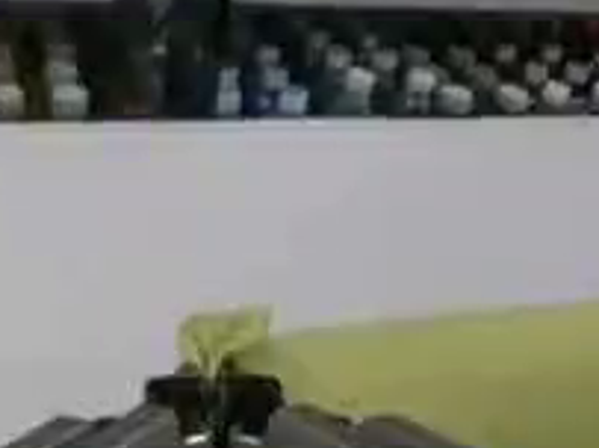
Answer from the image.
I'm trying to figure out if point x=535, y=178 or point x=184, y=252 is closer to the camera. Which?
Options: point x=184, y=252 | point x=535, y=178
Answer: point x=184, y=252
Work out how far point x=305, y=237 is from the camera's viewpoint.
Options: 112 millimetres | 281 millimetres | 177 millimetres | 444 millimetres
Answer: 444 millimetres
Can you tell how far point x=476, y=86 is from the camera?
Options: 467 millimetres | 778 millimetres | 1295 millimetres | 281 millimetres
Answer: 1295 millimetres
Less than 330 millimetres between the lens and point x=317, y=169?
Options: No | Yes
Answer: No
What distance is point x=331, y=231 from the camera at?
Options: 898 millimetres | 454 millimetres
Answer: 454 millimetres
